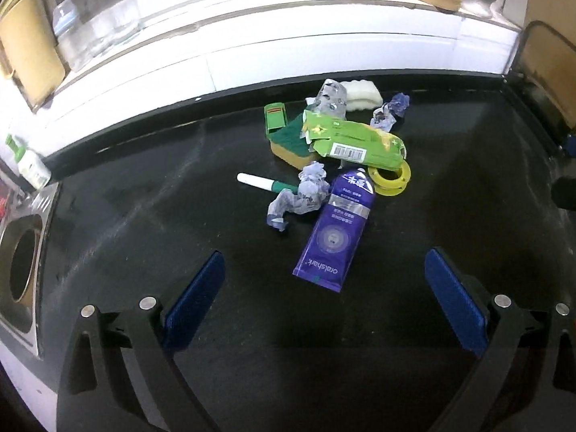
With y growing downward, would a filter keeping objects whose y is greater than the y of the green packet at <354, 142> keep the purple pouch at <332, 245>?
yes

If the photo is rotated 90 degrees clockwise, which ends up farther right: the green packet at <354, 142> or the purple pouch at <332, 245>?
the green packet

